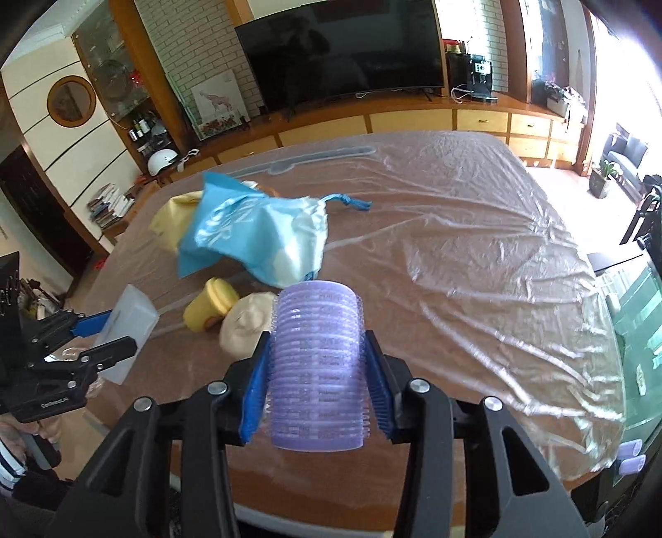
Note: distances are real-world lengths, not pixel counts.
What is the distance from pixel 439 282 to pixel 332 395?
0.399 feet

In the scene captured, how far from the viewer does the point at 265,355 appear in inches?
3.75

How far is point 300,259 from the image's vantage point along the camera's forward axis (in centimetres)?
17.5

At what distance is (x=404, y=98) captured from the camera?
1.252 metres

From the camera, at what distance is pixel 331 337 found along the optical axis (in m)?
0.092

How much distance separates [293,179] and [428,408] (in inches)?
11.55

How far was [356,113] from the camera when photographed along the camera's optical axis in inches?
49.04

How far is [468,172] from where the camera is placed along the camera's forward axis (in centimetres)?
23.1

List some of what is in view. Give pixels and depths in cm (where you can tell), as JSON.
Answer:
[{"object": "purple ribbed hair roller", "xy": [318, 363], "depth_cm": 8.7}, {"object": "TV", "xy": [343, 46]}]

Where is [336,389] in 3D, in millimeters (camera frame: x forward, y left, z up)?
(82, -6, -38)

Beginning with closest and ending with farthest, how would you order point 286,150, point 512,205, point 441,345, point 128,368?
point 441,345, point 128,368, point 512,205, point 286,150

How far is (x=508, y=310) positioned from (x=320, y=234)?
147mm

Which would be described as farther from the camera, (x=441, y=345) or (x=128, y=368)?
(x=128, y=368)

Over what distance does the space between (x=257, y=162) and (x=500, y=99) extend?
193.5 cm

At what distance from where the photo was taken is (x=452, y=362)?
0.131 metres

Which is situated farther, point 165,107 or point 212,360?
point 165,107

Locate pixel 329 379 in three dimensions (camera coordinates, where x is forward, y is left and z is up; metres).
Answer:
(0.083, -0.004, -0.034)

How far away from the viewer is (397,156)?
10.94 inches
